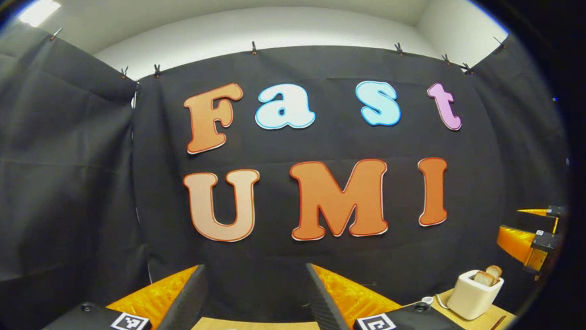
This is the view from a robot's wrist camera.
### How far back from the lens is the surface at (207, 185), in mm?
784 millimeters

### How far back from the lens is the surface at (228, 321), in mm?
572 millimeters

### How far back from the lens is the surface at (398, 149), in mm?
729 millimeters

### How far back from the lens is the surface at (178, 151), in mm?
826 millimeters

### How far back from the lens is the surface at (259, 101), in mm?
832 millimeters

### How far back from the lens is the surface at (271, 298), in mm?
675 millimeters

